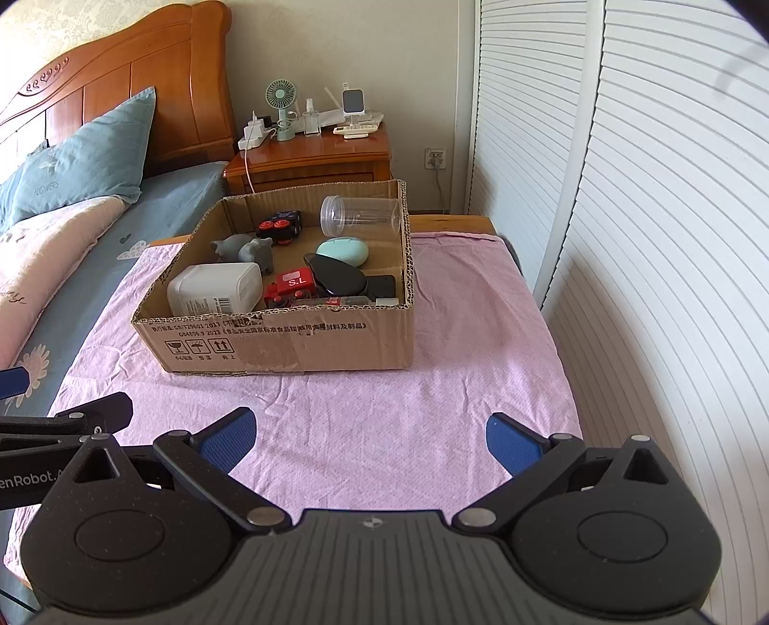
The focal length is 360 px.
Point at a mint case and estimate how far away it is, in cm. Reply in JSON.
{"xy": [342, 251], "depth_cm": 37.4}
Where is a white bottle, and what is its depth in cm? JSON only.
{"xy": [217, 291], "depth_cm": 30.8}
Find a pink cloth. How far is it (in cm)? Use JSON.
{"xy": [375, 409], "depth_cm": 28.8}
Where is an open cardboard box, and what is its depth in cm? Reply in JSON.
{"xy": [289, 344], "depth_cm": 28.4}
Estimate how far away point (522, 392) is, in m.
0.283
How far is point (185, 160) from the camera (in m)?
0.992
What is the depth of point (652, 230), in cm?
33.4
